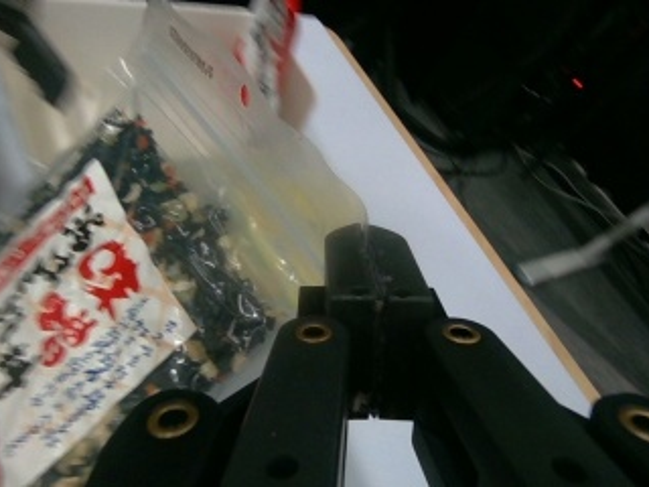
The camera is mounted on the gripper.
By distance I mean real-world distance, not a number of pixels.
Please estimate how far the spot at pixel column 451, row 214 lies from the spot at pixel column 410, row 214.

0.059 m or so.

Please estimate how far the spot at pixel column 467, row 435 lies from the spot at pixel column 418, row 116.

1.789 m or so.

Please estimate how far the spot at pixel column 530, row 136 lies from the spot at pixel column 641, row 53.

0.648 m or so.

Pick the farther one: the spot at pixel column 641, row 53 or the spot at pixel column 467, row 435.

That's the spot at pixel column 641, row 53.

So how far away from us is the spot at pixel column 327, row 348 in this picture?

It's roughly 0.067 m from the lens.

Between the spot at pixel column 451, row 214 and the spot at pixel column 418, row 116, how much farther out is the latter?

Around 1.216 m, I think.

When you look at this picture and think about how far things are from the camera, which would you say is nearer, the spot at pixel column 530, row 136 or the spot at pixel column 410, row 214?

The spot at pixel column 410, row 214 is nearer.

